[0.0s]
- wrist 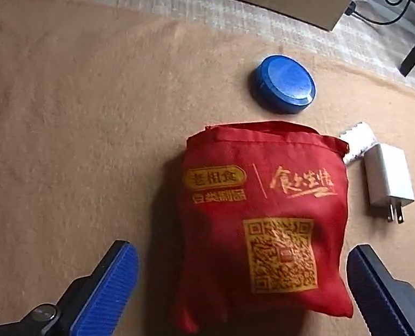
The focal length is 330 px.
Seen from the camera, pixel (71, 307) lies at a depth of 7.9 centimeters.
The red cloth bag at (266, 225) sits 14.8 centimeters from the camera.
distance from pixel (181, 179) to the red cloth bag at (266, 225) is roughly 5.4 centimeters
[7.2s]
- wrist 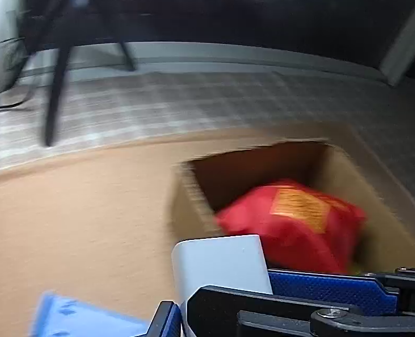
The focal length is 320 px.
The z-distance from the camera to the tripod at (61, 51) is 28.0 centimeters.
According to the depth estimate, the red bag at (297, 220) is 20.9 centimeters from the camera.
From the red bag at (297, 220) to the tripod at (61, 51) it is 26.3 centimeters.
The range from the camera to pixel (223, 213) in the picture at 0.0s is 15.4 centimeters.
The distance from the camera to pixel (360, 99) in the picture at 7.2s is 61.3 centimeters.
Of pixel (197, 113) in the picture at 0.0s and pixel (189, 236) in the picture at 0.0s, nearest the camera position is pixel (189, 236) in the picture at 0.0s.
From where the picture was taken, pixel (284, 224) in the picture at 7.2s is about 20.9 centimeters away.
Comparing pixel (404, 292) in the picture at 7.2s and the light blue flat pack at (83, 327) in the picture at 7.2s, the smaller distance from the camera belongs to pixel (404, 292) in the picture at 7.2s.
